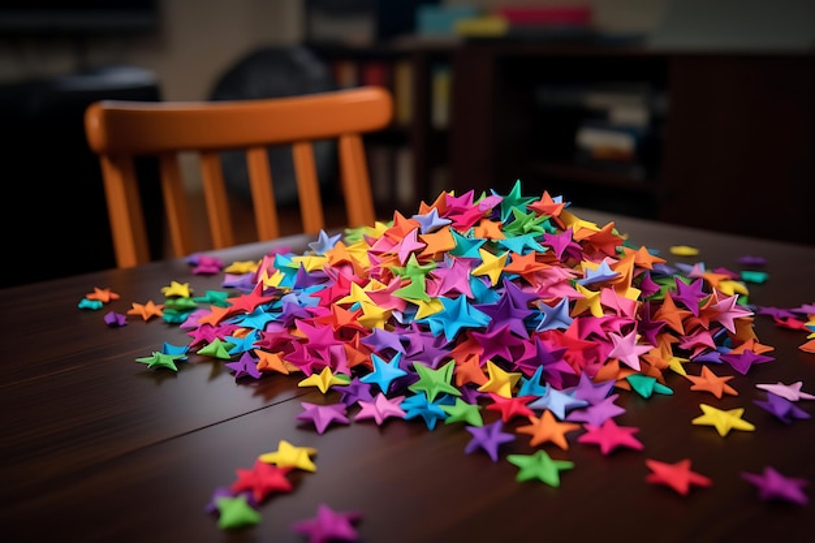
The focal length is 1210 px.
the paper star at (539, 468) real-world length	1.5 inches
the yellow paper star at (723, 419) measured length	1.4 inches
